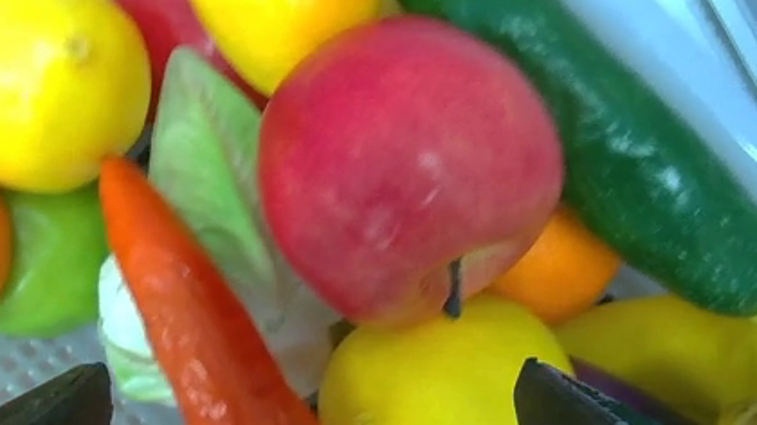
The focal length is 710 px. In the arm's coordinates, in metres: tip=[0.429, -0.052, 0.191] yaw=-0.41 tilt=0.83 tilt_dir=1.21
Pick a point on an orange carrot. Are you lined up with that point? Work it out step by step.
Orange carrot: pixel (242, 407)
Going straight down, the gripper lands at: (327, 334)
Gap right in the image ≈ -0.020 m
Gap up in the image ≈ -0.014 m
Image right, in the arm's axes = (cos(yaw), sin(yaw)) = (cos(-0.41), sin(-0.41)) = (0.917, -0.399)
Image up, in the arm's axes = (-sin(yaw), cos(yaw)) = (0.399, 0.917)
Move = gap right * image right + gap up * image up = -0.020 * (0.917, -0.399) + (-0.014) * (0.399, 0.917) = (-0.024, -0.005) m
New position = tip + move = (0.429, -0.052) + (-0.024, -0.005) = (0.405, -0.057) m
Length of the move = sqrt((-0.024)^2 + (-0.005)^2) = 0.025 m
Lined up (within 0.02 m)? 0.025 >= 0.02, so no
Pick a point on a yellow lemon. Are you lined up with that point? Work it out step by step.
Yellow lemon: pixel (431, 416)
Going straight down, the gripper lands at: (327, 334)
Gap right in the image ≈ 0.031 m
Gap up in the image ≈ -0.018 m
Image right, in the arm's axes = (cos(yaw), sin(yaw)) = (cos(-0.41), sin(-0.41)) = (0.917, -0.399)
Image up, in the arm's axes = (-sin(yaw), cos(yaw)) = (0.399, 0.917)
Move = gap right * image right + gap up * image up = 0.031 * (0.917, -0.399) + (-0.018) * (0.399, 0.917) = (0.021, -0.029) m
New position = tip + move = (0.429, -0.052) + (0.021, -0.029) = (0.450, -0.081) m
Length of the move = sqrt(0.021^2 + (-0.029)^2) = 0.036 m
Lined up (within 0.02 m)? 0.036 >= 0.02, so no
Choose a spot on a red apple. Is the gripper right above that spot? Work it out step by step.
Red apple: pixel (411, 166)
Going straight down, the gripper lands at: (327, 334)
Gap right in the image ≈ 0.022 m
Gap up in the image ≈ 0.044 m
Image right, in the arm's axes = (cos(yaw), sin(yaw)) = (cos(-0.41), sin(-0.41)) = (0.917, -0.399)
Image up, in the arm's axes = (-sin(yaw), cos(yaw)) = (0.399, 0.917)
Move = gap right * image right + gap up * image up = 0.022 * (0.917, -0.399) + 0.044 * (0.399, 0.917) = (0.038, 0.032) m
New position = tip + move = (0.429, -0.052) + (0.038, 0.032) = (0.467, -0.020) m
Length of the move = sqrt(0.038^2 + 0.032^2) = 0.050 m
Lined up (within 0.02 m)? 0.050 >= 0.02, so no
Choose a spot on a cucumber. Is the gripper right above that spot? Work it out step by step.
Cucumber: pixel (592, 119)
Going straight down, the gripper lands at: (327, 334)
Gap right in the image ≈ 0.075 m
Gap up in the image ≈ 0.063 m
Image right, in the arm's axes = (cos(yaw), sin(yaw)) = (cos(-0.41), sin(-0.41)) = (0.917, -0.399)
Image up, in the arm's axes = (-sin(yaw), cos(yaw)) = (0.399, 0.917)
Move = gap right * image right + gap up * image up = 0.075 * (0.917, -0.399) + 0.063 * (0.399, 0.917) = (0.094, 0.028) m
New position = tip + move = (0.429, -0.052) + (0.094, 0.028) = (0.523, -0.024) m
Length of the move = sqrt(0.094^2 + 0.028^2) = 0.098 m
Lined up (within 0.02 m)? 0.098 >= 0.02, so no
